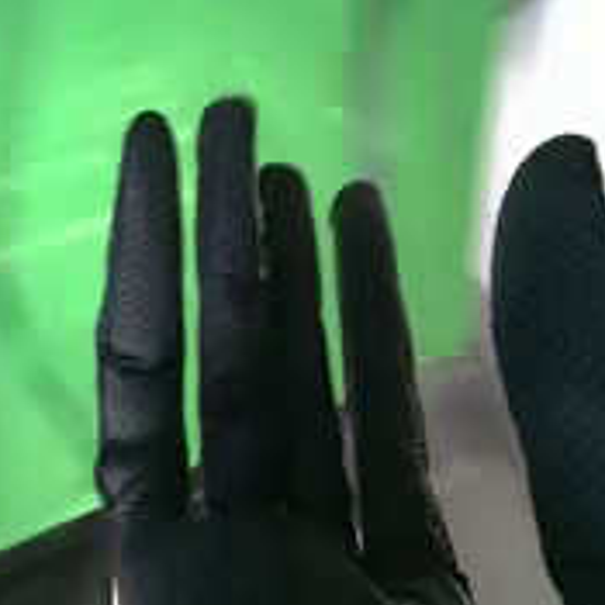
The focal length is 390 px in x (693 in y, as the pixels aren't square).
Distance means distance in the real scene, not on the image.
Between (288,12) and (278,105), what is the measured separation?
0.141 metres

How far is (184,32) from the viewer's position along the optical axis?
98.3 cm

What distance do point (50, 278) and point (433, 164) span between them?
1.168 meters

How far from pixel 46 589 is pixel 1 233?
5.638 feet

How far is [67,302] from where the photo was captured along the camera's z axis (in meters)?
1.009

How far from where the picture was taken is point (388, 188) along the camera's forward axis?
1.305 metres

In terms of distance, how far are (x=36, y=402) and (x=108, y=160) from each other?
44.0cm

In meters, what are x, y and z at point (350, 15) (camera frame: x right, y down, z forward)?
(0.137, -0.462, 1.137)

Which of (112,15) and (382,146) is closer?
(112,15)

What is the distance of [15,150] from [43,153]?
0.059 m

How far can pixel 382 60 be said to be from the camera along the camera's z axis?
3.904 ft

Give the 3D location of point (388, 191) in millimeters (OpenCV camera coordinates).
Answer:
(284, -205, 1309)

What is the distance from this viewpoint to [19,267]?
0.964 m

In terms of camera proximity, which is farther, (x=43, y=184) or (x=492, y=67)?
(x=492, y=67)

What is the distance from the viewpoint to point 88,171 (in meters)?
0.960

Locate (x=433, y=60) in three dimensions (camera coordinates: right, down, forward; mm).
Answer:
(404, -419, 1228)

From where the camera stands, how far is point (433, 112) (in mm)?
1277

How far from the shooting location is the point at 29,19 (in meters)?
0.862

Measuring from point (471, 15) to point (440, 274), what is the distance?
510 mm

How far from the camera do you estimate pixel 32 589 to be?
7.035 ft

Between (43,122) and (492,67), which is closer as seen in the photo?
(43,122)
